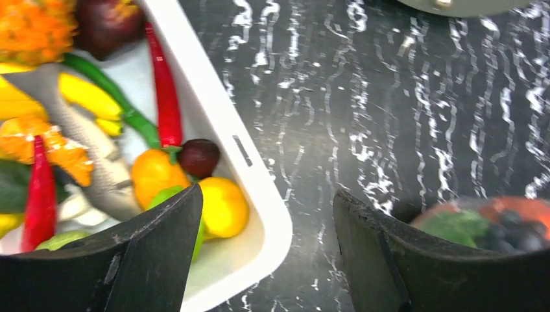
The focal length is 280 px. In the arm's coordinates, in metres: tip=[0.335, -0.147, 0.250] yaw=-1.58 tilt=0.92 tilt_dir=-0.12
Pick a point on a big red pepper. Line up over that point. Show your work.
Big red pepper: pixel (41, 211)
Spot straight below the gripper: (253, 184)
Gap right in the image ~ -0.217 m
Gap up in the image ~ -0.031 m
Image right, in the arm's axes = (cos(yaw), sin(yaw)) = (cos(-1.58), sin(-1.58)) = (-0.009, -1.000)
Image up, in the arm's axes = (-sin(yaw), cos(yaw)) = (1.000, -0.009)
Move = gap right * image right + gap up * image up = -0.217 * (-0.009, -1.000) + (-0.031) * (1.000, -0.009) = (-0.029, 0.217) m
New position = tip + move = (0.335, -0.147) + (-0.029, 0.217) = (0.306, 0.070) m
Length of the move = sqrt((-0.029)**2 + 0.217**2) = 0.219 m
Lined up already (within 0.02 m)? 0.219 >= 0.02, so no
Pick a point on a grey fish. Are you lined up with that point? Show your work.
Grey fish: pixel (109, 191)
Spot straight below the gripper: (253, 184)
Gap right in the image ~ -0.158 m
Gap up in the image ~ -0.012 m
Image right, in the arm's axes = (cos(yaw), sin(yaw)) = (cos(-1.58), sin(-1.58)) = (-0.009, -1.000)
Image up, in the arm's axes = (-sin(yaw), cos(yaw)) = (1.000, -0.009)
Move = gap right * image right + gap up * image up = -0.158 * (-0.009, -1.000) + (-0.012) * (1.000, -0.009) = (-0.011, 0.158) m
New position = tip + move = (0.335, -0.147) + (-0.011, 0.158) = (0.324, 0.011) m
Length of the move = sqrt((-0.011)**2 + 0.158**2) = 0.158 m
Lined up (within 0.02 m)? 0.158 >= 0.02, so no
